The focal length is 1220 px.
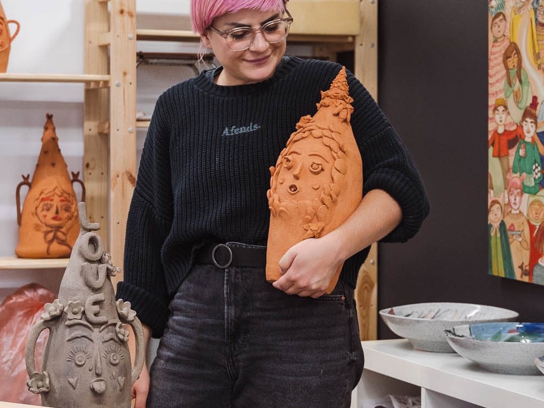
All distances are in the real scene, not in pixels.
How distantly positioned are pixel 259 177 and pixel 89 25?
1.87 metres

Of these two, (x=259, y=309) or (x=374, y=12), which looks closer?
(x=259, y=309)

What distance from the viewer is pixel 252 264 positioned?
6.49 feet

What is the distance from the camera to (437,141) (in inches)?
136

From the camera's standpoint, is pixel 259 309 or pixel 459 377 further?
pixel 459 377

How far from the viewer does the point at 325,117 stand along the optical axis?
6.54 feet

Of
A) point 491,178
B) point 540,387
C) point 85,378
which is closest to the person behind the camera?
point 85,378

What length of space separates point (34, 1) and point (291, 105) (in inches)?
74.7

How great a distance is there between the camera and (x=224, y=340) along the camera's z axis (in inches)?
78.3

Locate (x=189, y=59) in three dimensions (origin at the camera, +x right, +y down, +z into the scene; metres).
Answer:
(-0.25, -0.44, 3.75)

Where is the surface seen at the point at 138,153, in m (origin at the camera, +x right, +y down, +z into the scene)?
(-0.42, -0.16, 3.81)

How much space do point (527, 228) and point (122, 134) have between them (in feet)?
3.90

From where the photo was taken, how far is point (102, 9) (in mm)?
3663

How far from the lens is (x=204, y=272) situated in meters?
2.02

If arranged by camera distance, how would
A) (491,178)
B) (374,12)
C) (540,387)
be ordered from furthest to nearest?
(374,12)
(491,178)
(540,387)

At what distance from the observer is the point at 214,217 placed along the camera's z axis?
2003 mm

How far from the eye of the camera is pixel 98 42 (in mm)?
3654

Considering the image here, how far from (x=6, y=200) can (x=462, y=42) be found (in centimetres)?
143

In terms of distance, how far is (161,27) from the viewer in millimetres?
3845

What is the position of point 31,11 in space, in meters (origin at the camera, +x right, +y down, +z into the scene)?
(-0.73, -0.58, 3.71)

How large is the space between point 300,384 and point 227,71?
534 millimetres

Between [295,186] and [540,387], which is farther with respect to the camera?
[540,387]

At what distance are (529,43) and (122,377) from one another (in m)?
1.49
